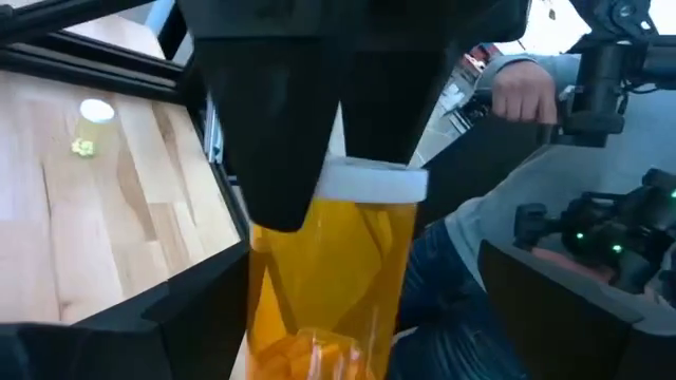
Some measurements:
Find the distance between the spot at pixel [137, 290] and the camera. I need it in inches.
12.2
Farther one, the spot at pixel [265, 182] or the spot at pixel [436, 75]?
spot at pixel [436, 75]
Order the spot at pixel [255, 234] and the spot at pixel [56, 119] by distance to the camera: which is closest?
spot at pixel [255, 234]
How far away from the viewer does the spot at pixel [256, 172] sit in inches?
2.5
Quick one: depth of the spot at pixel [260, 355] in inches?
3.2
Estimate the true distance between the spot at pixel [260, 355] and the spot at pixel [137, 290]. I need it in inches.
11.3
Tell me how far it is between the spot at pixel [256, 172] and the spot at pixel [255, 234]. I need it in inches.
0.9
